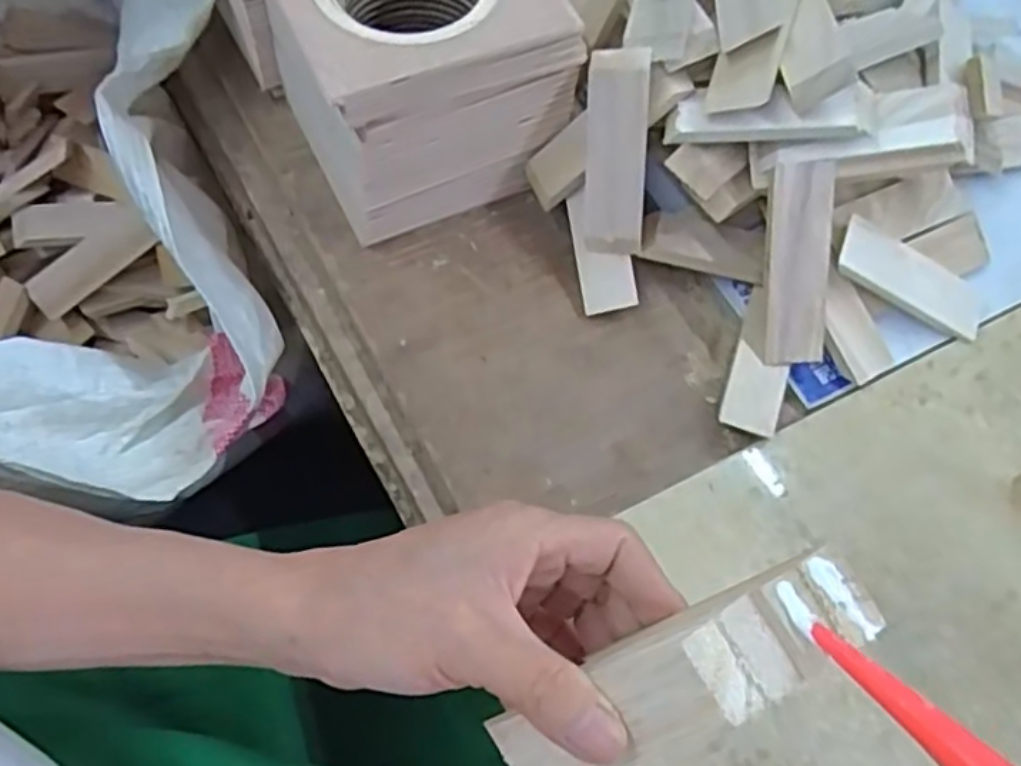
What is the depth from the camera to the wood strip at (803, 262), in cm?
43.1
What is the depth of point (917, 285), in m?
0.45
